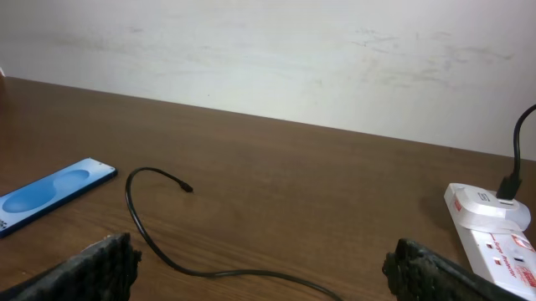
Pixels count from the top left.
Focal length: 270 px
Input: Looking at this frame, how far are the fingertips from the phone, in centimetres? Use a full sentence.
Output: The phone sits 40.3 centimeters from the gripper's fingertips.
